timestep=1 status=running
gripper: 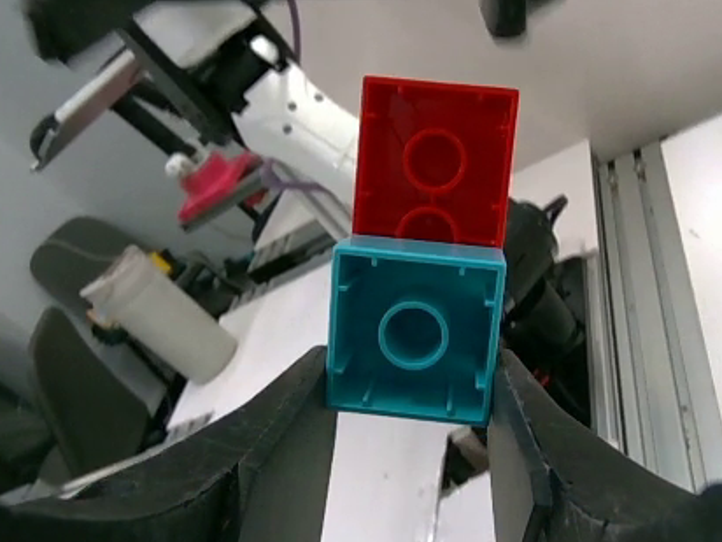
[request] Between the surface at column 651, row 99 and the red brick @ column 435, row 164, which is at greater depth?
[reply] The surface at column 651, row 99
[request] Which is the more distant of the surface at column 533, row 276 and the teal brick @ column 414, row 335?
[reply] The surface at column 533, row 276
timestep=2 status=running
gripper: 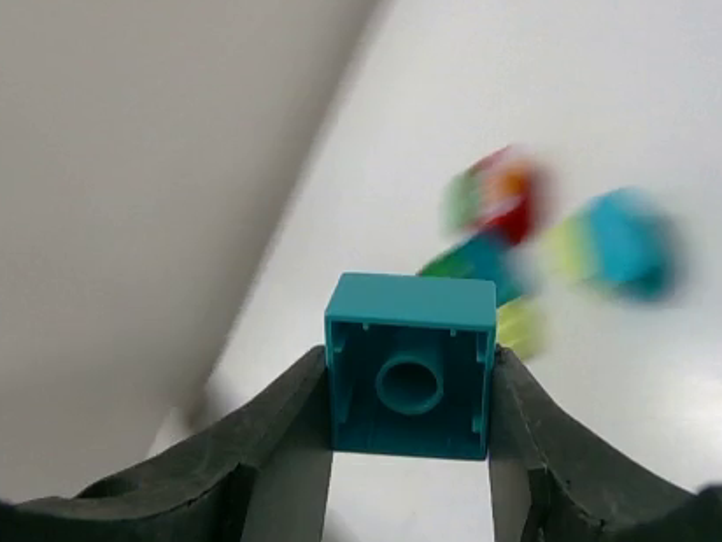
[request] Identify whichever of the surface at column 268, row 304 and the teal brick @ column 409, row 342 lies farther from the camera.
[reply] The surface at column 268, row 304
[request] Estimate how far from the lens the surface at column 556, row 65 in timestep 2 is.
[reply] 49.8cm
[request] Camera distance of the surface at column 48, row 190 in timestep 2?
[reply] 76.1cm
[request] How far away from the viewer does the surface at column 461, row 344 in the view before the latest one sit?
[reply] 13.0cm
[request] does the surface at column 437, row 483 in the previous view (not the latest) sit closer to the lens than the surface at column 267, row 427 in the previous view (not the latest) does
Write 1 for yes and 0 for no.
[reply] 0
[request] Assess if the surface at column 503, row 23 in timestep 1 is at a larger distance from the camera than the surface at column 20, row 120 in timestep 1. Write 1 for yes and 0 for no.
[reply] 0
